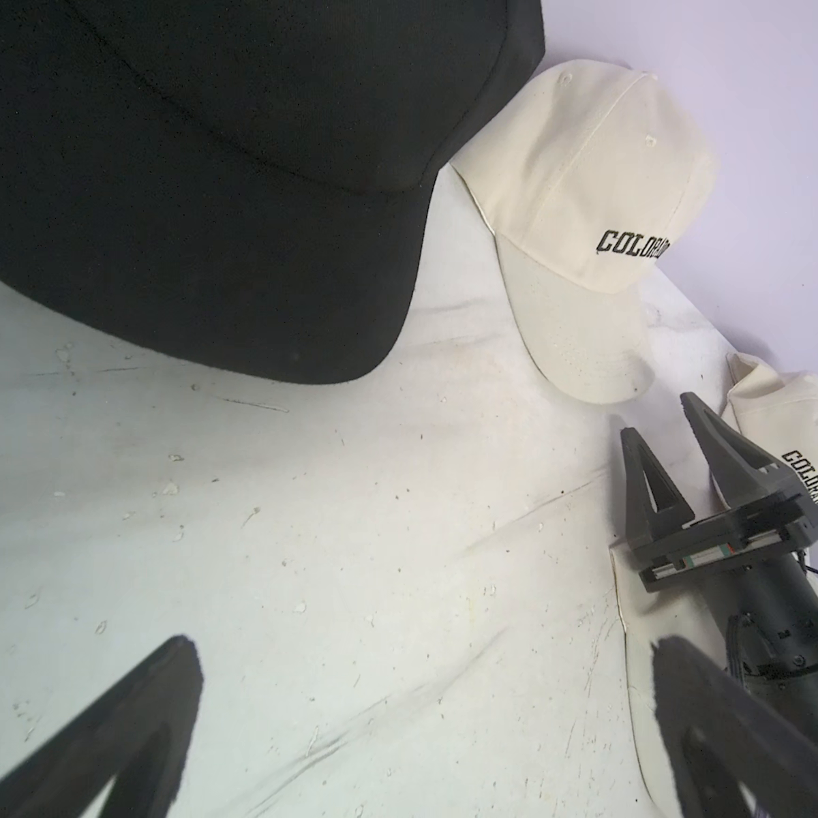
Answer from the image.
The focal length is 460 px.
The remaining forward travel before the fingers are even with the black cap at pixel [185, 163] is 11.5 cm.
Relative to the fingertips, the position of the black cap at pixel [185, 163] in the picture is higher.
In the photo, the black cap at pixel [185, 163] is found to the left of the gripper.
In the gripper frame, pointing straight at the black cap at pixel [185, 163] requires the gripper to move up.
